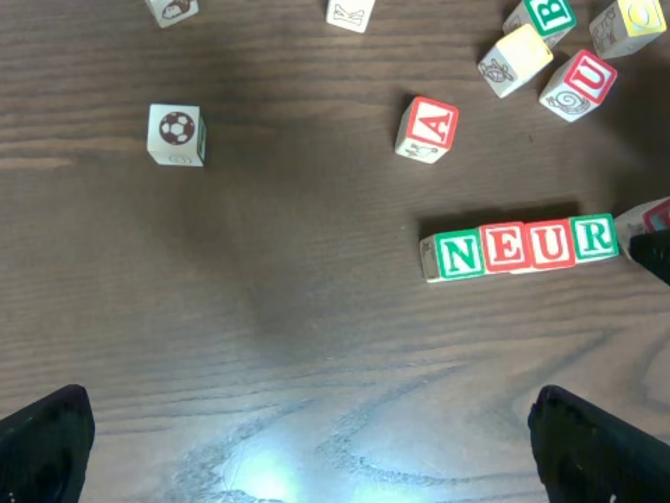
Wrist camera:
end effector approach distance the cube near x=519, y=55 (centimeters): 25.5
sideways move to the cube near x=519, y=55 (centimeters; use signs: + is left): -14.1
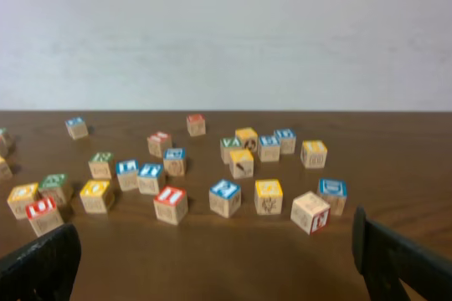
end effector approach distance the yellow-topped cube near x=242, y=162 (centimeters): 26.9
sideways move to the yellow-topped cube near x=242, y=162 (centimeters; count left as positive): -3.8
